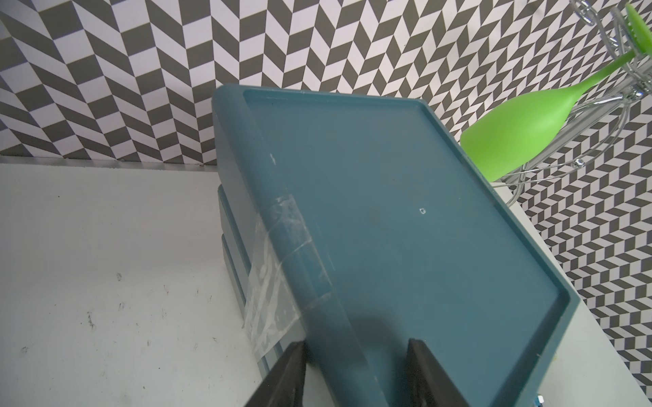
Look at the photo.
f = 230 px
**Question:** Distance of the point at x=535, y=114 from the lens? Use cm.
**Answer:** 26.9 cm

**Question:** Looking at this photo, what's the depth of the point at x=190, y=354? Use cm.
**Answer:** 23.9 cm

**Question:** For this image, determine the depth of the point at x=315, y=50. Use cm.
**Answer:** 29.0 cm

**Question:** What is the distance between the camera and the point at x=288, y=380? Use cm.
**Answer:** 7.0 cm

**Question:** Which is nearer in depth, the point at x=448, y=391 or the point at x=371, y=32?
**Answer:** the point at x=448, y=391

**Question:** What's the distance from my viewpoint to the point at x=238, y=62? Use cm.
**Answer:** 27.4 cm

